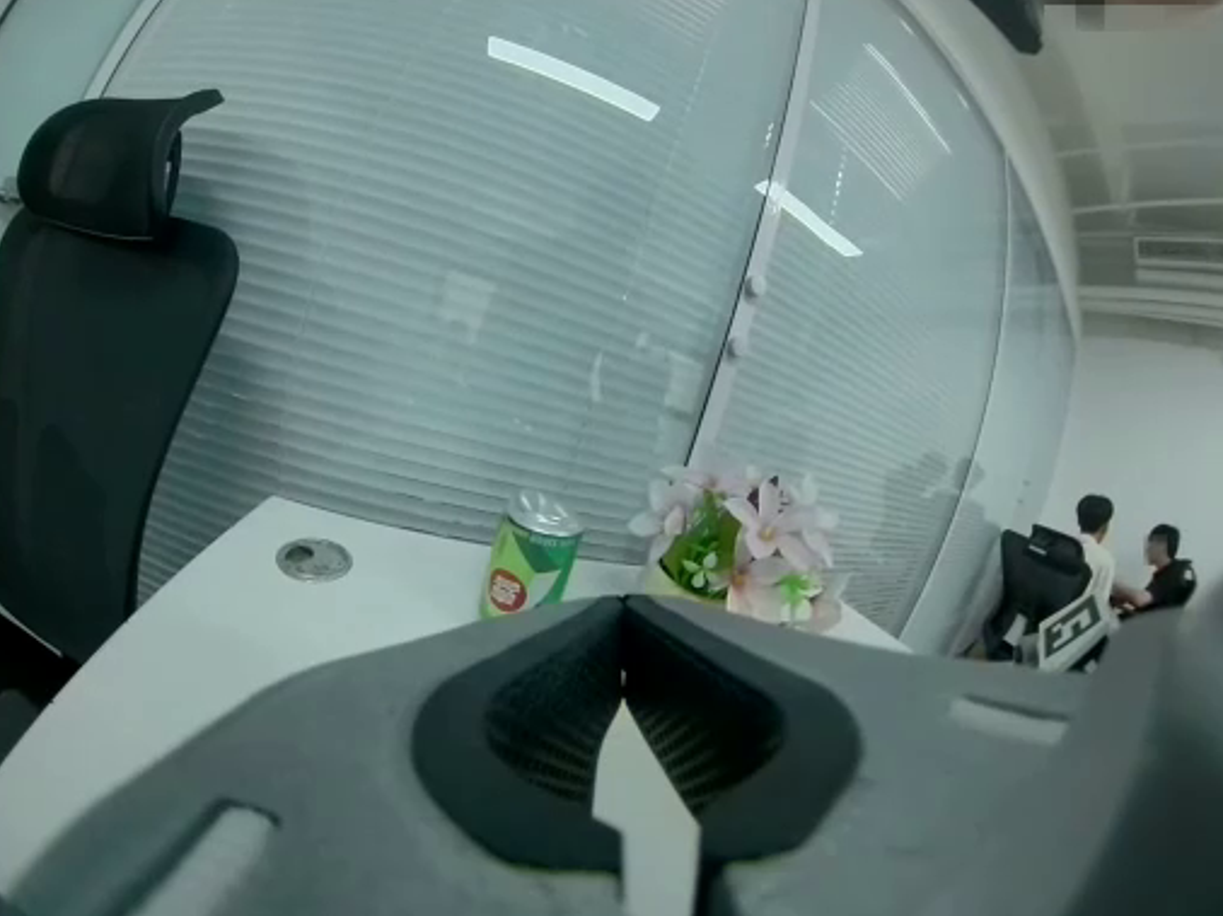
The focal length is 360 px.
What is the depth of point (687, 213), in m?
0.462
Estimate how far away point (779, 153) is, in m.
0.484
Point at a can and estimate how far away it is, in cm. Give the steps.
Pixel: (532, 561)
Endpoints: (494, 550), (572, 569)
Apparent size = sqrt((572 - 494)^2 + (569 - 550)^2) = 80 px
Physical size: about 5.9 cm
Distance from the camera = focal length * physical size / apparent size = 360 * 5.9 / 80 = 26.6 cm
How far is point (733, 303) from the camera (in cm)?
51.0
